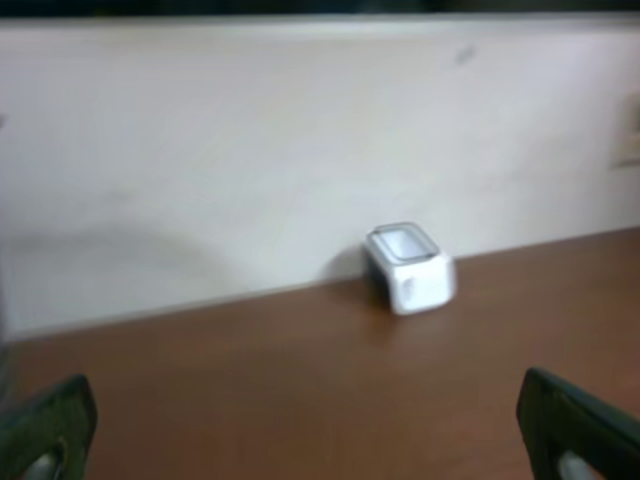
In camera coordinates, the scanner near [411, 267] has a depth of 57.0cm.
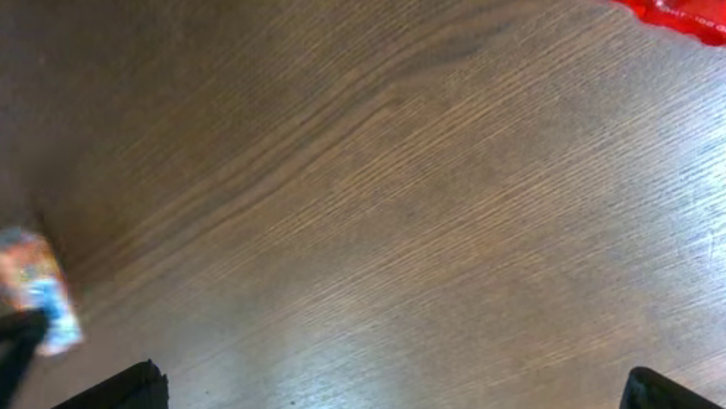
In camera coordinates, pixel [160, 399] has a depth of 9.6cm.
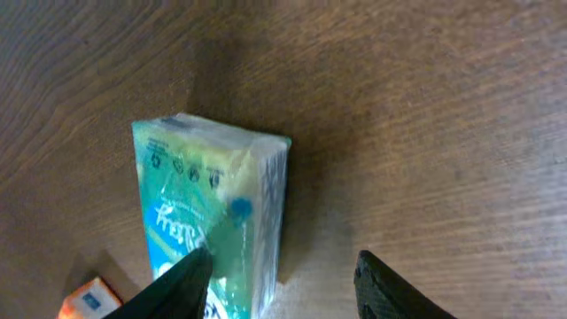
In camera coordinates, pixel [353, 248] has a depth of 10.5cm.
